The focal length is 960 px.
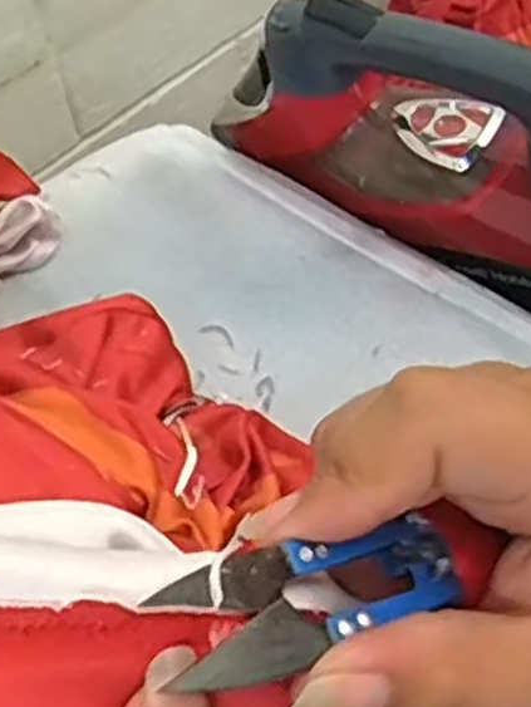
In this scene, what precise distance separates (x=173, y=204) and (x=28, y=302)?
9.3cm

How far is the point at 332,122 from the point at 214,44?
360mm

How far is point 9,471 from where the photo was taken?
1.036ft

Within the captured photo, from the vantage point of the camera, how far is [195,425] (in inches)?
16.05

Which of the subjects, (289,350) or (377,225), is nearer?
(289,350)

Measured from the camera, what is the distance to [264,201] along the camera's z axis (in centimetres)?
53.1

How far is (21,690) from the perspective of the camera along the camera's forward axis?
0.16 meters

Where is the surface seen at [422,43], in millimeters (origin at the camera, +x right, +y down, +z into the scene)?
(79, -158, 471)

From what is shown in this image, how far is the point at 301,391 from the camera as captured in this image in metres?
0.46

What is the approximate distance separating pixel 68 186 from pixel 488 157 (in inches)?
9.48

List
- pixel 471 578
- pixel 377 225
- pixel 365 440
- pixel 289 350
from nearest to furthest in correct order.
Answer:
1. pixel 365 440
2. pixel 471 578
3. pixel 289 350
4. pixel 377 225

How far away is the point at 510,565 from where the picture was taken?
0.685ft

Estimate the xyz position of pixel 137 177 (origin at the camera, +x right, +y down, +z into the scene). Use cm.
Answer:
(-7.3, -10.1, 55.2)

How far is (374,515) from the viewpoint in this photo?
0.19m

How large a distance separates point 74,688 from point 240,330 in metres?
0.32

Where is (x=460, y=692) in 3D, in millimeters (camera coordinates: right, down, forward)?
(36, 62, 186)

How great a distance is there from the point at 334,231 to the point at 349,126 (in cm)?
8.0

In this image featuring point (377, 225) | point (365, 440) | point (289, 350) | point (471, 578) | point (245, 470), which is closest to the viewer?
point (365, 440)

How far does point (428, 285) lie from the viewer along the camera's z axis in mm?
488

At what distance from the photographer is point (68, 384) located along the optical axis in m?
0.40

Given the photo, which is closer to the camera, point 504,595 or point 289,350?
point 504,595

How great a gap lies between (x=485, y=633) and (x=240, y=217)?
36.0 cm
